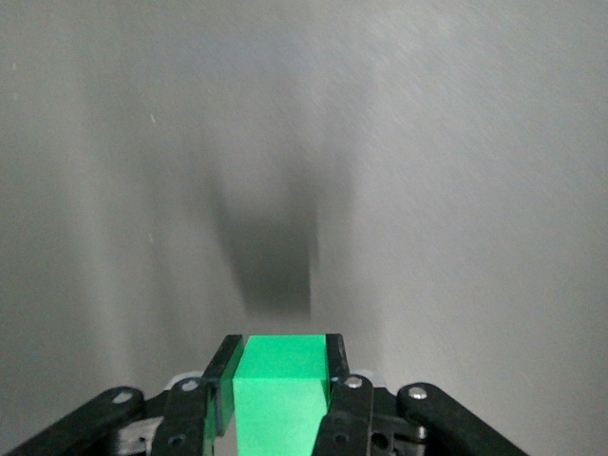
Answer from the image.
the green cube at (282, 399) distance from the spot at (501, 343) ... 4.9 inches
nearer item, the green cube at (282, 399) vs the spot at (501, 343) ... The green cube at (282, 399)
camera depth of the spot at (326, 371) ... 5.1 inches
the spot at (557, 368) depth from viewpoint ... 7.5 inches
